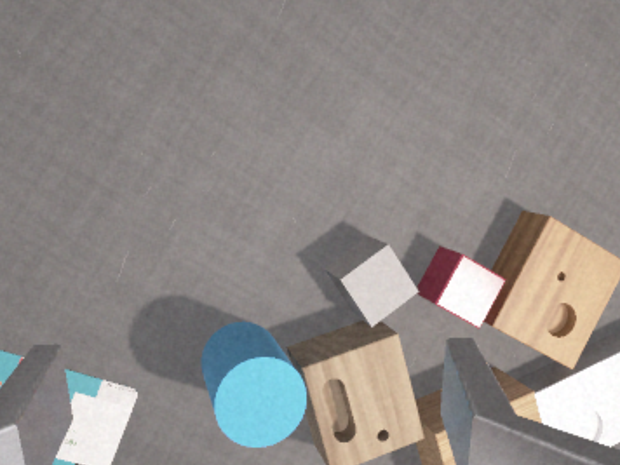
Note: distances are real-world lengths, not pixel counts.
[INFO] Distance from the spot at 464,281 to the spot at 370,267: 5.4 cm
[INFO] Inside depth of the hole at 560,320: 0.8 cm
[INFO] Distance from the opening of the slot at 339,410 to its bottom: 1.3 cm
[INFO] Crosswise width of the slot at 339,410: 1.2 cm
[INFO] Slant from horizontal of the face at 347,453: 0°
